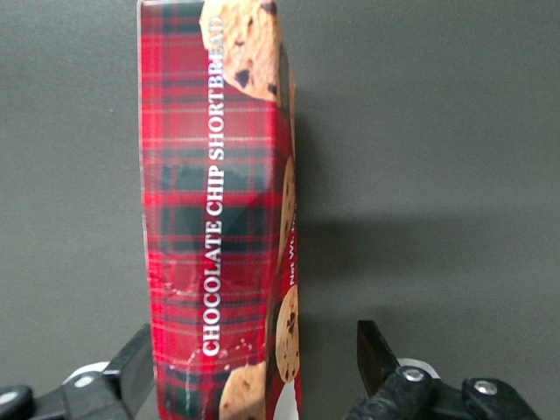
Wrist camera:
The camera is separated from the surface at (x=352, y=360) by 175 mm.
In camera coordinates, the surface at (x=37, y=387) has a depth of 183 mm.
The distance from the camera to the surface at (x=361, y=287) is 174 mm.
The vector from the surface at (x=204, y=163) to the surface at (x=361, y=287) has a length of 118 mm.
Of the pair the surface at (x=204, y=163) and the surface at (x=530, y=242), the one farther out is the surface at (x=530, y=242).
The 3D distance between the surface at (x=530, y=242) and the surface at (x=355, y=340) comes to 101 mm.
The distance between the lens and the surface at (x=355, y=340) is 175 mm.
